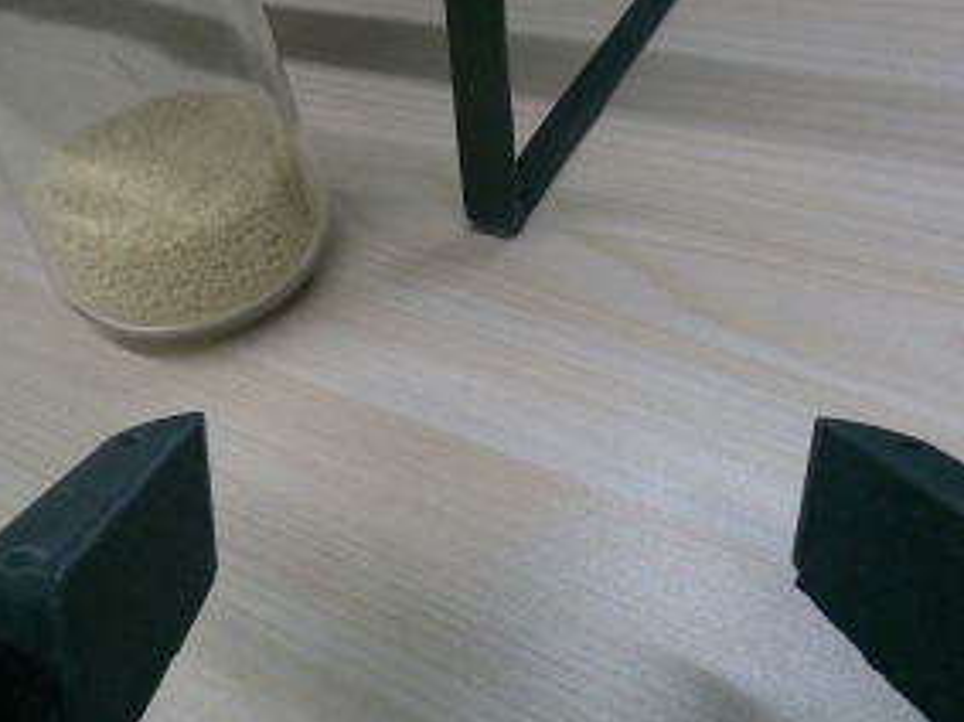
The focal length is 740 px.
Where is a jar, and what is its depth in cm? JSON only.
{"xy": [120, 86], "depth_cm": 9.7}
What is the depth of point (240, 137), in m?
0.11
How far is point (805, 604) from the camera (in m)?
0.09
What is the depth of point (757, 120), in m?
0.16
